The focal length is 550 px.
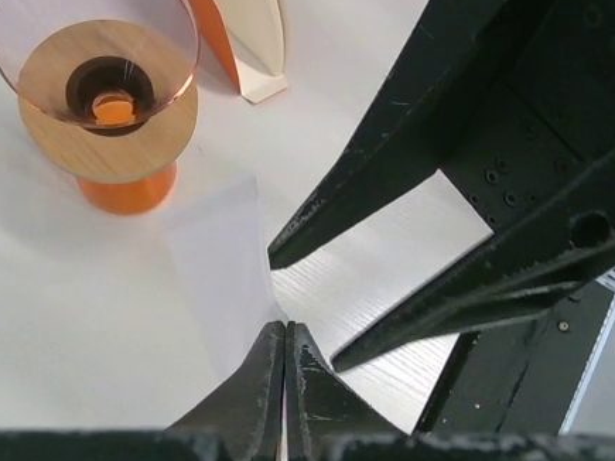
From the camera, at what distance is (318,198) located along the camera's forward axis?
0.17 m

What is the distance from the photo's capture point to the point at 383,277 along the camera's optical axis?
0.54 meters

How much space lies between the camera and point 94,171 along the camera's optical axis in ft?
1.20

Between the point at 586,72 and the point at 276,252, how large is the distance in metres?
0.10

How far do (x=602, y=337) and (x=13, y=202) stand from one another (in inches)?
23.48

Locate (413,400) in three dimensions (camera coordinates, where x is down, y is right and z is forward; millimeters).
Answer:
(162, 101, 518)

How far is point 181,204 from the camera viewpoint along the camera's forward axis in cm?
51.7

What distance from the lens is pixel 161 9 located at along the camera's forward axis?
13.90 inches

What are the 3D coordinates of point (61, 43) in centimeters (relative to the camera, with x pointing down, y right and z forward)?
(-12.8, -16.8, 37.9)

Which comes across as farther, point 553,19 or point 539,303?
point 539,303

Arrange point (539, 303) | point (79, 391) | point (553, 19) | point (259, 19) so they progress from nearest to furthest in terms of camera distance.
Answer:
point (553, 19) < point (539, 303) < point (79, 391) < point (259, 19)

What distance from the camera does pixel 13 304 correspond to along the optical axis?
457 millimetres

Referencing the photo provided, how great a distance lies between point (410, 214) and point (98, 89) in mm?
322

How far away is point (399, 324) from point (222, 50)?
434 mm

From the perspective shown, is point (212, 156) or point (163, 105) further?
point (212, 156)

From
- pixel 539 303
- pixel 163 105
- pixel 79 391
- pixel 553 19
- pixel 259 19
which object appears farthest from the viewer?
pixel 259 19

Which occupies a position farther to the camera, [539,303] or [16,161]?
[16,161]

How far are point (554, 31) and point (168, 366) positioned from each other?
0.41m

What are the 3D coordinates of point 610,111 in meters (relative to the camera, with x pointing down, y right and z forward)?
(-0.031, 0.078, 0.147)

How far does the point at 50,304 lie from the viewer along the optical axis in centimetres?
46.4

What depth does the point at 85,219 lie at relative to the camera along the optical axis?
49.1 centimetres

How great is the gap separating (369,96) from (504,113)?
0.44 m

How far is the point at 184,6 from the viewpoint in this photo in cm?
33.6
